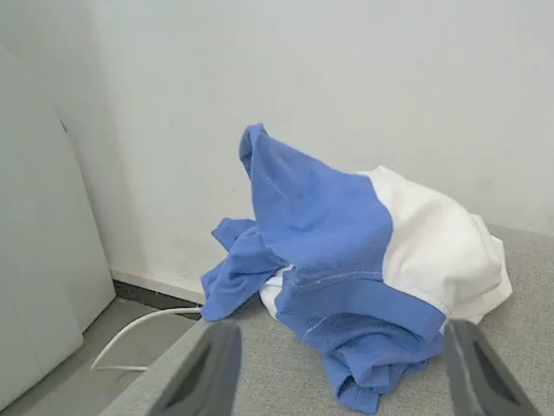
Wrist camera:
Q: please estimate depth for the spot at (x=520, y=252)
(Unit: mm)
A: Around 406 mm.
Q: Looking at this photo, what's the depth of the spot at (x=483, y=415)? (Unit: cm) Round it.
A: 7 cm, roughly.
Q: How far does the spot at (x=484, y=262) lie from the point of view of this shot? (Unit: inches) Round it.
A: Looks like 11 in.
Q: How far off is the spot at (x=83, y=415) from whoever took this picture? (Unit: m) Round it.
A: It's 0.82 m away.
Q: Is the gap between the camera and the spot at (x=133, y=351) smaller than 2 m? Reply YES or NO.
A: YES
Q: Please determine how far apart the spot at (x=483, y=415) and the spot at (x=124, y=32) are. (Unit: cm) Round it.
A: Roughly 80 cm in a straight line.
